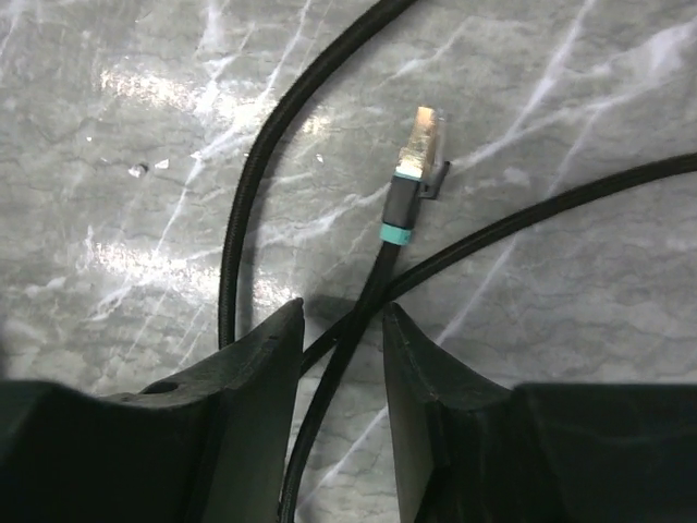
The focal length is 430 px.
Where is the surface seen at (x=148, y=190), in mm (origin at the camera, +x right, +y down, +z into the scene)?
(-74, -25, 152)

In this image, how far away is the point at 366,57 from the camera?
137 millimetres

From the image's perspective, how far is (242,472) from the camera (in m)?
0.078

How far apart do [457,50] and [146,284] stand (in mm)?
137

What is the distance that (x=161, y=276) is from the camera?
0.159 metres

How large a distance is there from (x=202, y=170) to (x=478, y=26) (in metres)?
0.102

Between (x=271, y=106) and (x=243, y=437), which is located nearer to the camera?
(x=243, y=437)

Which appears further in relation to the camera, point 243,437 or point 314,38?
point 314,38

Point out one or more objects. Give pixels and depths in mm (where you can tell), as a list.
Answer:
- teal collar (394,233): 136 mm
- black cable (376,269)

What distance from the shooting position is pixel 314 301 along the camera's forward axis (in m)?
0.156

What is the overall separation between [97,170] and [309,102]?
0.264ft

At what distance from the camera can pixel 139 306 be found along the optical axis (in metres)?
0.162

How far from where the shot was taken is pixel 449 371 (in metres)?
0.086

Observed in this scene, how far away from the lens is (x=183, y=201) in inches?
5.98

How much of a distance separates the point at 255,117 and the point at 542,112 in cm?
9.4

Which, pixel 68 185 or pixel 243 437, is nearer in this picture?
pixel 243 437

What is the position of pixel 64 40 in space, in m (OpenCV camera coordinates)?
(-0.098, -0.074, 0.143)

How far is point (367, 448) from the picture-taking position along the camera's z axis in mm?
168
